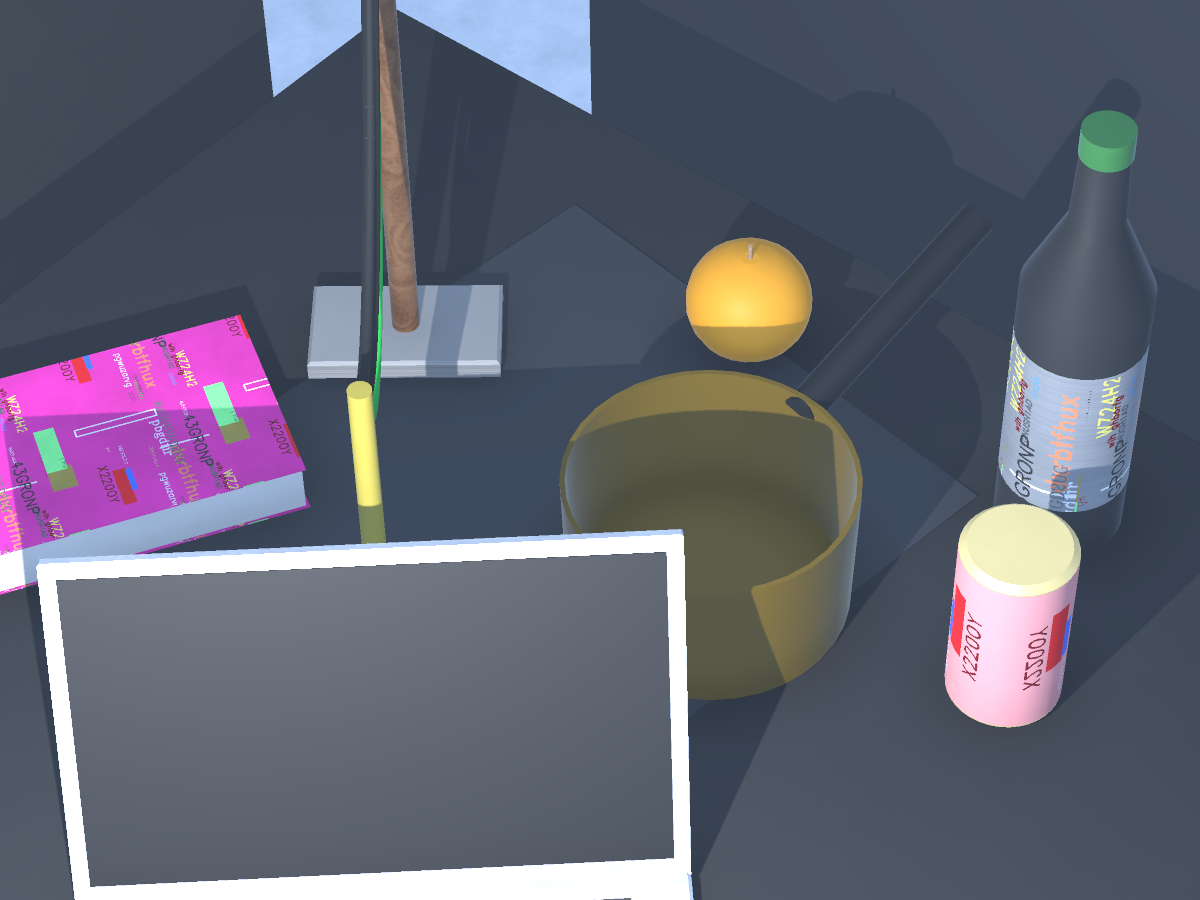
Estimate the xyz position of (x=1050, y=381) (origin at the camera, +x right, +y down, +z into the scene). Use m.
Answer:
(0.250, -0.038, 1.819)

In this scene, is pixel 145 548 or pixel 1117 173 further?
pixel 145 548

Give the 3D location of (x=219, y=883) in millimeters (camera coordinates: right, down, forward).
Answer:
(-203, 231, 1748)

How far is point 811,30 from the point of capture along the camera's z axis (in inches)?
92.35

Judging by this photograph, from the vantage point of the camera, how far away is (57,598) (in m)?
1.672

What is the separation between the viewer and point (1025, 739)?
6.004ft

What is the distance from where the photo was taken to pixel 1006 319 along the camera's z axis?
2.394m

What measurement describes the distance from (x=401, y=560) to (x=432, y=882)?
19.3 centimetres

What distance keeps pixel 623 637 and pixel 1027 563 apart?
0.229m

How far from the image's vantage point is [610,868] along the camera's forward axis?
1.754 metres

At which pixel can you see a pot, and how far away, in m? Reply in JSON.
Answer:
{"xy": [750, 489], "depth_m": 1.952}

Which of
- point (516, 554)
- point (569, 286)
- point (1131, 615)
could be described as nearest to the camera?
point (516, 554)

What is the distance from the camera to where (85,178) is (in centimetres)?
232.5

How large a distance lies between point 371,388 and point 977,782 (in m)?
0.410

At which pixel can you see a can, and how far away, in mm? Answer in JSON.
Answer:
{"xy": [1011, 614], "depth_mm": 1759}

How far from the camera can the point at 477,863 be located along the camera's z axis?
174.9 cm

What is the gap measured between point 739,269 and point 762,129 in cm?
48.5

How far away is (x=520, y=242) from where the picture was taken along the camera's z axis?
210.4 cm

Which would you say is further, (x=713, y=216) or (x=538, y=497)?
(x=713, y=216)
